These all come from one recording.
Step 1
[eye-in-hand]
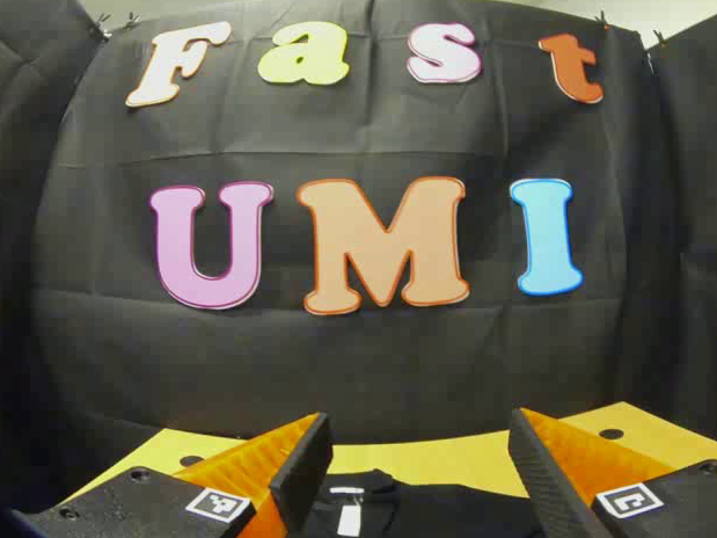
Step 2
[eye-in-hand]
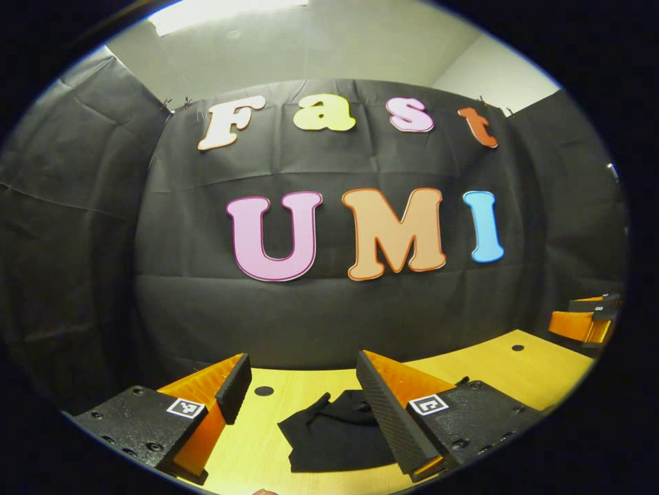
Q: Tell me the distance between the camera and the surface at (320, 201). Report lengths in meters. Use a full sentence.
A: The range from the camera to the surface at (320, 201) is 0.632 meters.
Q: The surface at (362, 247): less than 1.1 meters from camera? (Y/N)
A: Y
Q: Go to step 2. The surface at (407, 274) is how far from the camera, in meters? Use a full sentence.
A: Along the camera's viewing axis, the surface at (407, 274) is 0.614 meters out.
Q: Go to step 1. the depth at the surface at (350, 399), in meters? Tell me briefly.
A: The depth of the surface at (350, 399) is 0.708 meters.
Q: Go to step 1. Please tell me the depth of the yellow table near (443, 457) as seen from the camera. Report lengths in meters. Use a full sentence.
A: Relative to the camera, the yellow table near (443, 457) sits at a depth of 0.615 meters.
